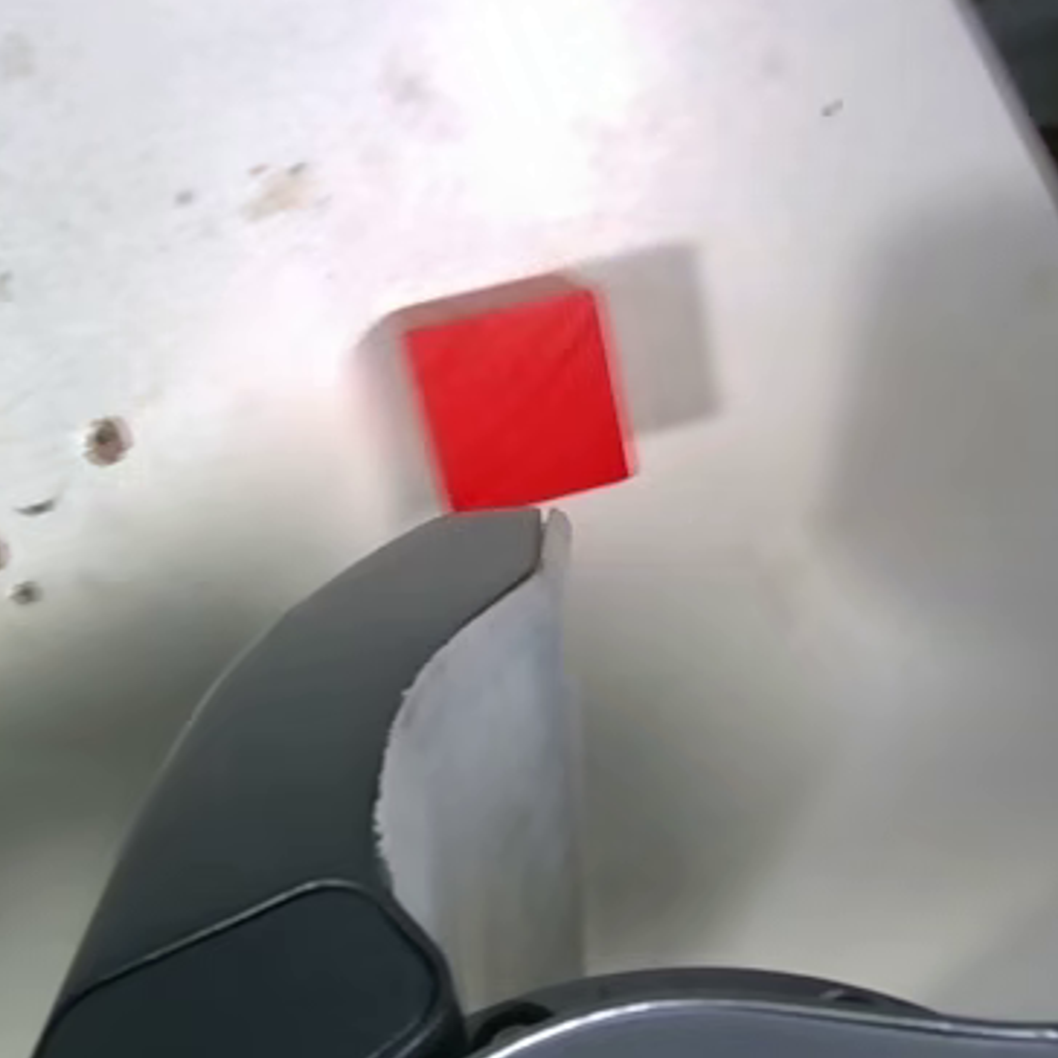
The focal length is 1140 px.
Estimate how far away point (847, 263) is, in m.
0.27
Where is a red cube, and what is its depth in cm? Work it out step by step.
Position in the image: (515, 396)
Edges: (496, 306), (545, 500)
Size in pixels = √((545 − 496)² + (500 − 306)²) = 200 px
True size ≈ 4.1 cm
Distance from the camera = focal length × true size / size in pixels = 1140 × 4.1 / 200 = 23.4 cm
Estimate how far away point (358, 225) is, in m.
0.24
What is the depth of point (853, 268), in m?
0.27
